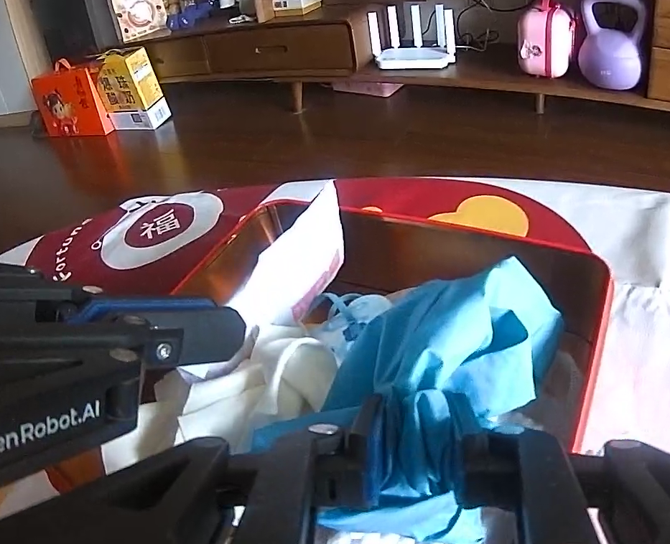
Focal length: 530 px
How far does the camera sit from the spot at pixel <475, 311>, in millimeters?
144 millimetres.
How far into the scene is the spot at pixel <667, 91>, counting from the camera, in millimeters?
1106 millimetres.
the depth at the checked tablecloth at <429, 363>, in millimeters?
I can't find the checked tablecloth in this picture.
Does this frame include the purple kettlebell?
Yes.
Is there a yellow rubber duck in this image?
No.
